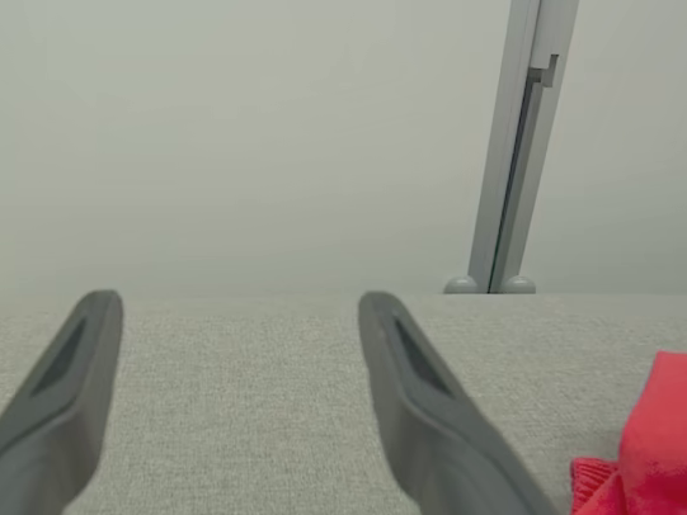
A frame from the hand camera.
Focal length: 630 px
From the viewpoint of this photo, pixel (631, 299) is 50.1 centimetres away.
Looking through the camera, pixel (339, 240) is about 75.9 centimetres away.
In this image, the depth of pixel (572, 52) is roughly 70.1 centimetres.
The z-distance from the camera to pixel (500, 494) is 7.1 centimetres.
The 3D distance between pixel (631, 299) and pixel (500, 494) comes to 47.5 centimetres.
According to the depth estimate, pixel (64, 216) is 70.4 centimetres from the camera.
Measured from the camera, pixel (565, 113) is 73.0 centimetres away.
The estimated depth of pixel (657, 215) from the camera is 79.6 centimetres.
